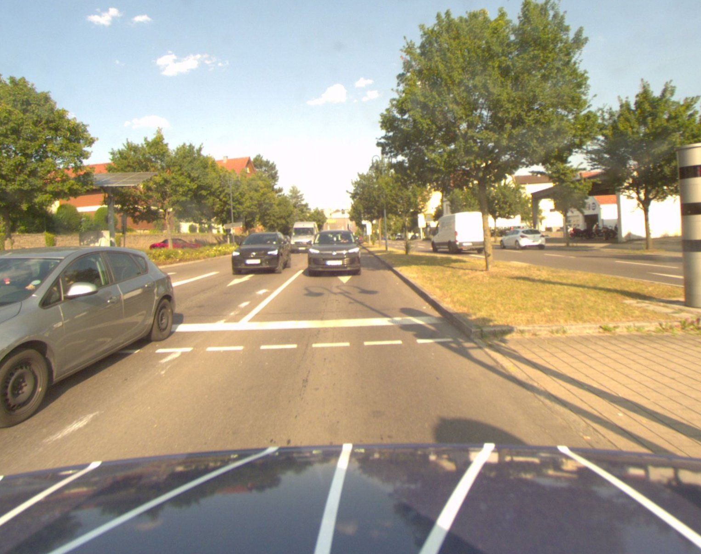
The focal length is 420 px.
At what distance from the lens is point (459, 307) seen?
8.08 m

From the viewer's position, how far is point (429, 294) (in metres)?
9.93

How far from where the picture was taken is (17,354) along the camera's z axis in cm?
358

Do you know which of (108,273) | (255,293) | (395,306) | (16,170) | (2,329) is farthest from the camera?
(16,170)

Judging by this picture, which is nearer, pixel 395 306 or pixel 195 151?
pixel 395 306

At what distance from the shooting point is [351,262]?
1469cm

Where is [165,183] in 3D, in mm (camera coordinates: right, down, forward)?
(-12643, -6421, 28039)

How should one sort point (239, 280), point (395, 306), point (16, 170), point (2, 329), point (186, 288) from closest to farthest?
point (2, 329) < point (395, 306) < point (186, 288) < point (239, 280) < point (16, 170)

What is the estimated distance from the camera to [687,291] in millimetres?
6952

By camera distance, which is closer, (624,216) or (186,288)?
(186,288)

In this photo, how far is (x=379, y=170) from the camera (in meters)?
32.8

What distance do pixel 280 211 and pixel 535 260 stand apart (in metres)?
40.9

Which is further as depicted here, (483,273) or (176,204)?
(176,204)

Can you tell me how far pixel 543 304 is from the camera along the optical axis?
8208 millimetres

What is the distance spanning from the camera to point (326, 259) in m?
13.8

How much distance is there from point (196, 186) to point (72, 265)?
21782 millimetres

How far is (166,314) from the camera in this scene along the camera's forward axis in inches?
253

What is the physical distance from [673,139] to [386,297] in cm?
2036

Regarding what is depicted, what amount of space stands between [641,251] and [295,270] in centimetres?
1803

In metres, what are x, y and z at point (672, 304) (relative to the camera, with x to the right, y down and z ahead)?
(5.96, 0.48, 7.87)

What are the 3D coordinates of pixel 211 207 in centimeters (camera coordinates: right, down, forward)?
(-1198, -609, 3577)

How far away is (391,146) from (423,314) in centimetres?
646

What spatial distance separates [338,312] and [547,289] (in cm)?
518
